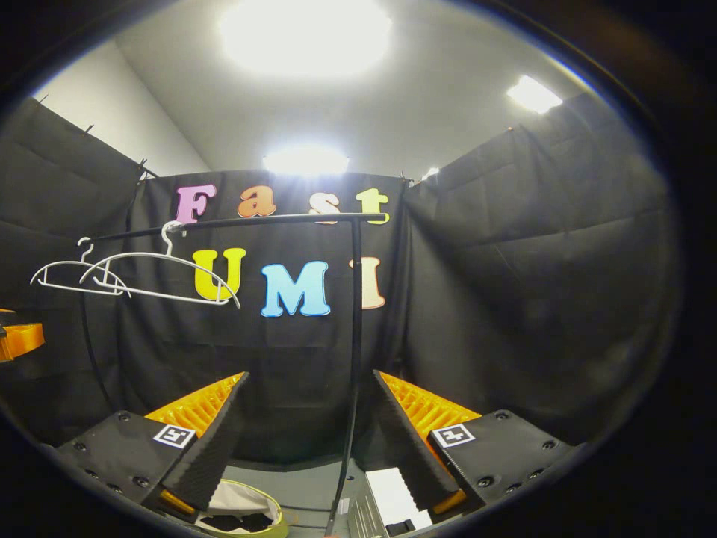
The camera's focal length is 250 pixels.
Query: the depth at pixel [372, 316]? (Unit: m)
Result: Roughly 1.193 metres from the viewpoint.
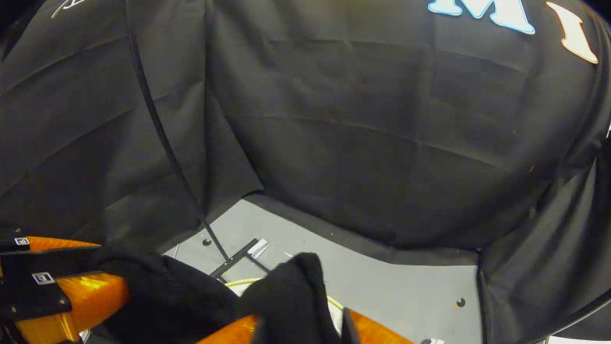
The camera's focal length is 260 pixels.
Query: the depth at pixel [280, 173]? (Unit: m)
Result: Roughly 1.041 metres from the viewpoint.
